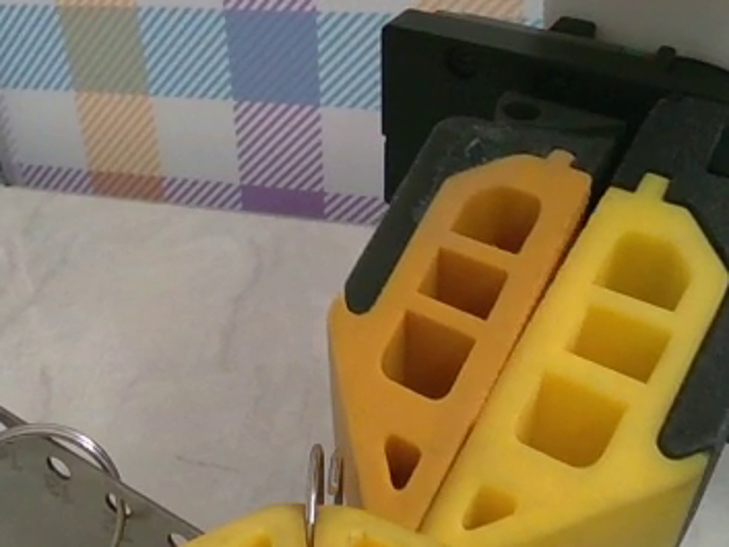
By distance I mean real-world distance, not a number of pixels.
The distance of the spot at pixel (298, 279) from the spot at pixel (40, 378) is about 20.6cm.
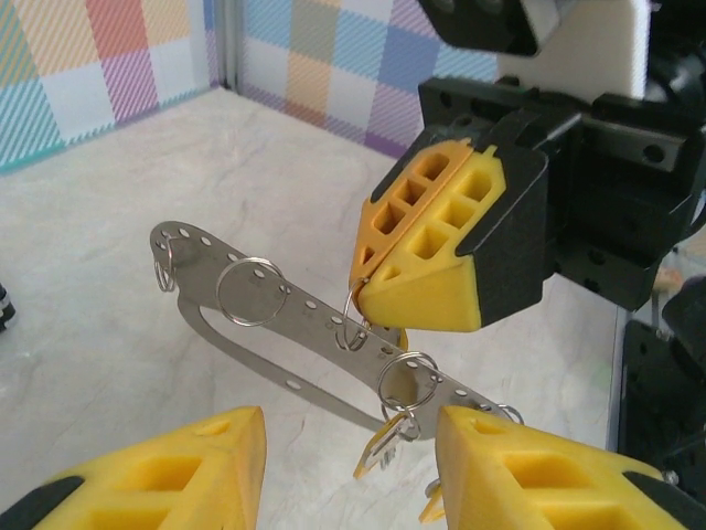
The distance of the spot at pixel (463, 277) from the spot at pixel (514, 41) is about 7.0cm.
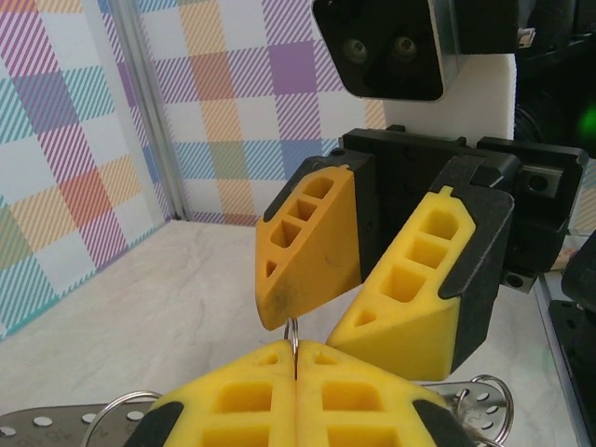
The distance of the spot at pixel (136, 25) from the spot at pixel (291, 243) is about 78.2cm.
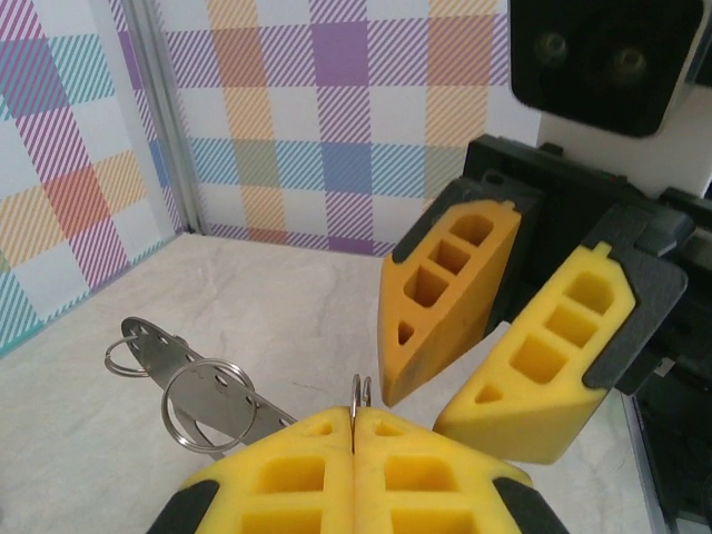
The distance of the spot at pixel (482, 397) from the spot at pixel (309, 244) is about 75.5cm.
